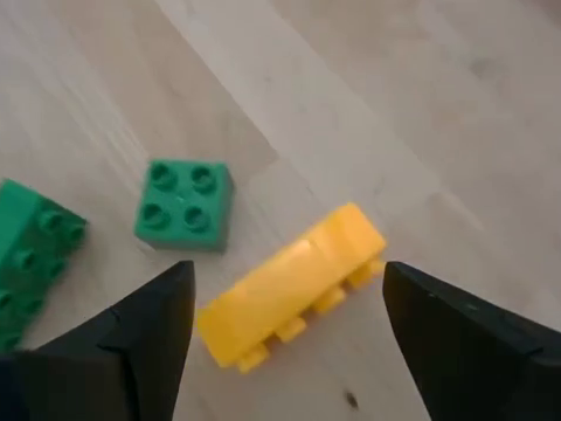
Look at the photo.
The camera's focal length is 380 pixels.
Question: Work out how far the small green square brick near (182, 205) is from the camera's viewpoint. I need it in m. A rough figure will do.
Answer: 0.14 m.

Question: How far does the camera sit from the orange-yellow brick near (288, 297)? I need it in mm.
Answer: 123 mm.

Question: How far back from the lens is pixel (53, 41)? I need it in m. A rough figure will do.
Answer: 0.20 m.

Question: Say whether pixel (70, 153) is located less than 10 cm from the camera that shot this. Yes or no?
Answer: No.

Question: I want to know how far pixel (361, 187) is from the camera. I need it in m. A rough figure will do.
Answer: 0.16 m.

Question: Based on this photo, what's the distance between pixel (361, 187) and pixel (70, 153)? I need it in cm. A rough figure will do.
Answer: 13 cm.

